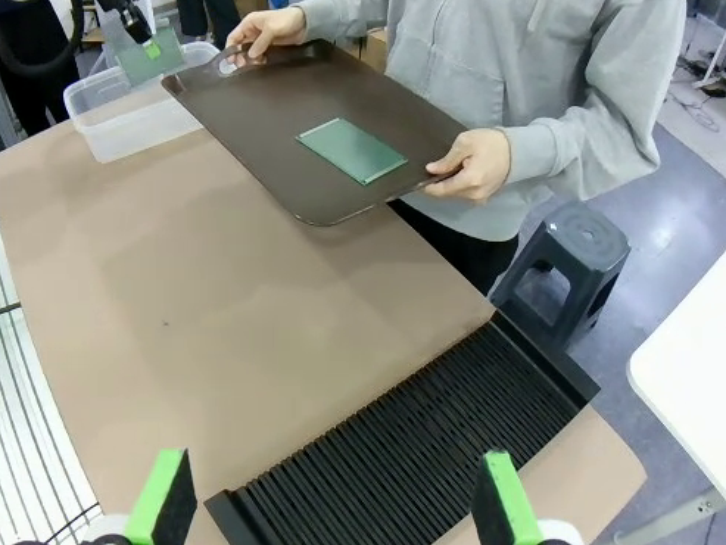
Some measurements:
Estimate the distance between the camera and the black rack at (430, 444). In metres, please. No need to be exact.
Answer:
0.60m
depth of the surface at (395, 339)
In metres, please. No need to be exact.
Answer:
0.72m
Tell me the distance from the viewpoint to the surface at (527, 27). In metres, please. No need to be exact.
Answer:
0.61m
